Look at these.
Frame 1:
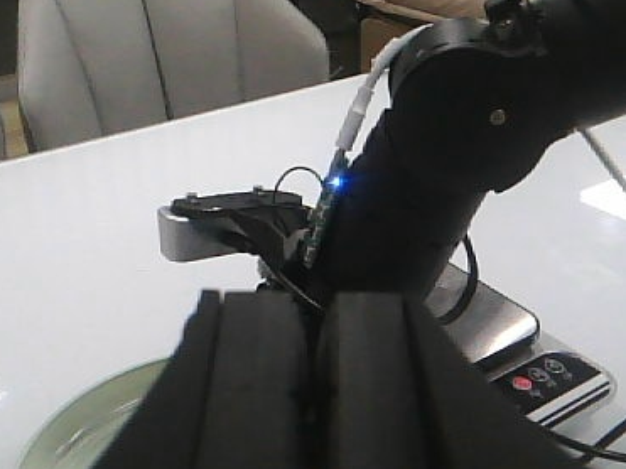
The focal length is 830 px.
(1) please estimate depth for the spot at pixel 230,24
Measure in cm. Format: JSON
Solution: {"value_cm": 128.4}
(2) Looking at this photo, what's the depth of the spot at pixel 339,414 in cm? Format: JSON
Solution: {"value_cm": 9.5}
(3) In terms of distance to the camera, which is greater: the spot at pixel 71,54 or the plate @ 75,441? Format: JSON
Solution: {"value": "spot at pixel 71,54"}
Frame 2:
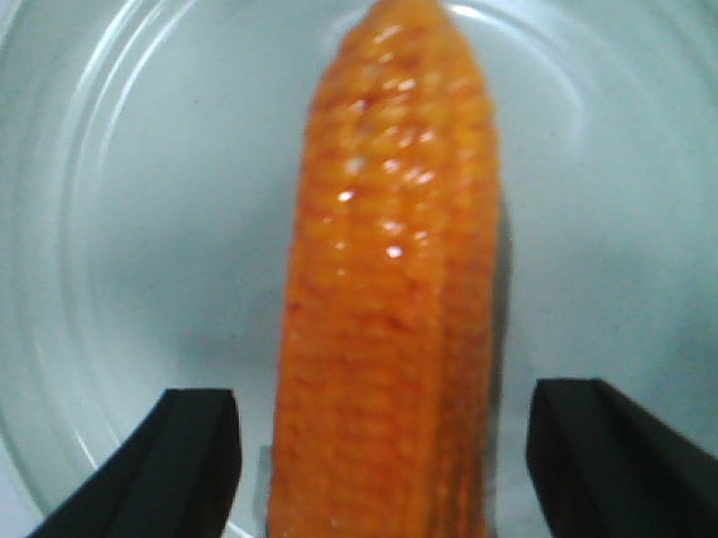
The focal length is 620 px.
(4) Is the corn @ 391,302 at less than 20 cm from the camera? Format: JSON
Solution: {"value": true}
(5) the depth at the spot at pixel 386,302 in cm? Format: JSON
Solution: {"value_cm": 10.6}
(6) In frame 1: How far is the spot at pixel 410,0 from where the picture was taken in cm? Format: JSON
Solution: {"value_cm": 193.8}
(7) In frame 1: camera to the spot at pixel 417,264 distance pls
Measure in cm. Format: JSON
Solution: {"value_cm": 34.9}
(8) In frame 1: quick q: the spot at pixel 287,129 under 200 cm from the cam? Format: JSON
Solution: {"value": true}
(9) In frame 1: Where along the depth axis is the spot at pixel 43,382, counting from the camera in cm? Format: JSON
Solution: {"value_cm": 56.5}
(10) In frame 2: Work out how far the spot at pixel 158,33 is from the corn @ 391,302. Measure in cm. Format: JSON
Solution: {"value_cm": 9.9}
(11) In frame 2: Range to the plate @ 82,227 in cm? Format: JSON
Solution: {"value_cm": 16.3}
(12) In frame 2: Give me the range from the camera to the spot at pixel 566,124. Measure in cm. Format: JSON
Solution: {"value_cm": 13.6}
